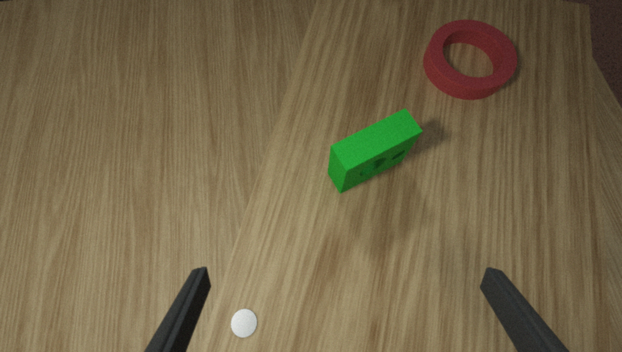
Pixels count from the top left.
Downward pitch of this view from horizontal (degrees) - 70°
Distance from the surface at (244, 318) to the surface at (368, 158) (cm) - 20 cm
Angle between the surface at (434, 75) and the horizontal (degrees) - 90°
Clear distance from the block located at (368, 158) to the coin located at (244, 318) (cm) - 15 cm
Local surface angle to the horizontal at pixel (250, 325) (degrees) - 0°
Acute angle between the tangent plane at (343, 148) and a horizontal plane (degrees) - 0°
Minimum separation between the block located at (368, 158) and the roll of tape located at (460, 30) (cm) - 10 cm
